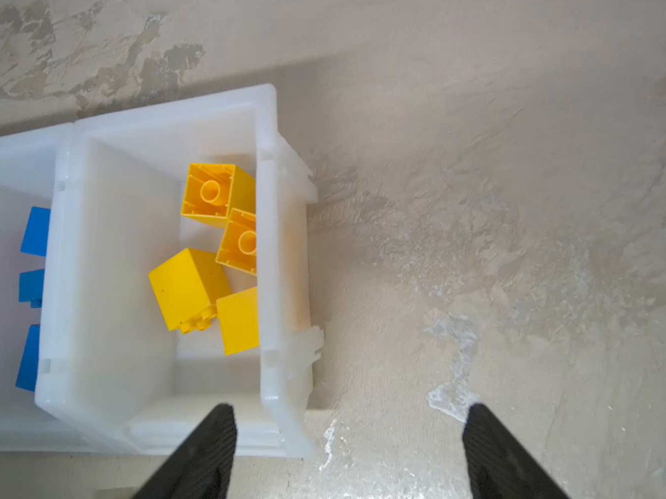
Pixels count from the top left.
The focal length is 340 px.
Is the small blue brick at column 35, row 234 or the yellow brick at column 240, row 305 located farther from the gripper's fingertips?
the small blue brick
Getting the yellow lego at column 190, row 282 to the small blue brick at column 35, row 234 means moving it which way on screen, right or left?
left
